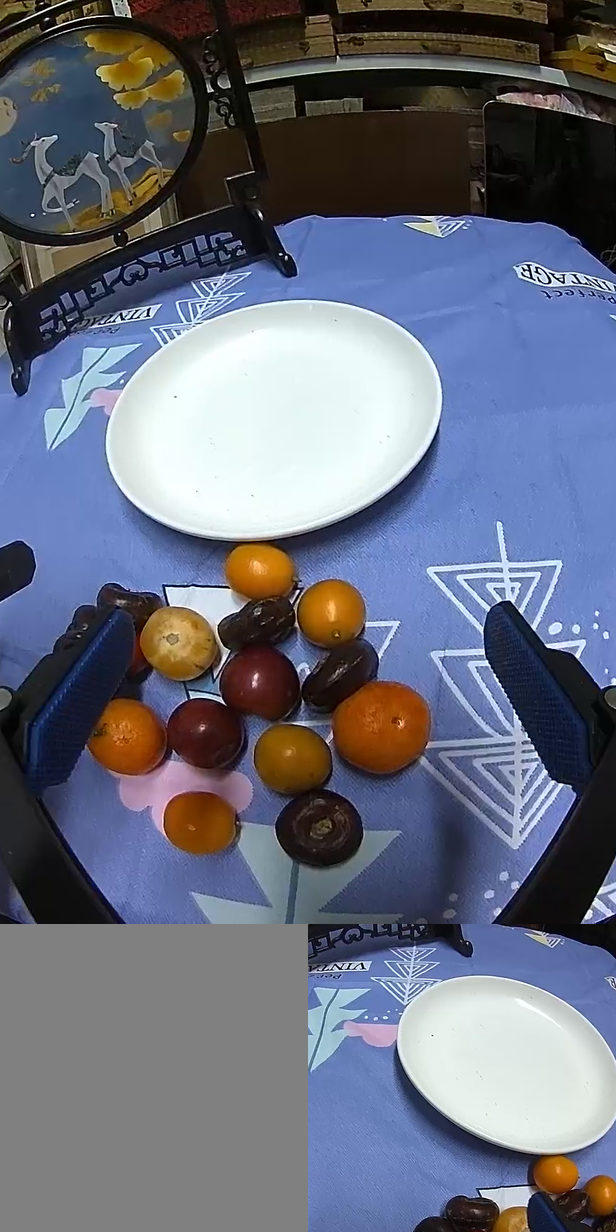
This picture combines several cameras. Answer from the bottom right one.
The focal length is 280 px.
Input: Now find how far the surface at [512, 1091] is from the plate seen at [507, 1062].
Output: about 0.038 metres
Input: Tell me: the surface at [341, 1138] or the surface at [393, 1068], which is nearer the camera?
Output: the surface at [341, 1138]
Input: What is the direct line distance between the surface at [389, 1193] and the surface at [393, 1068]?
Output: about 0.134 metres
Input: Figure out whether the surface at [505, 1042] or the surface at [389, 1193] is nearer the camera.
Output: the surface at [389, 1193]
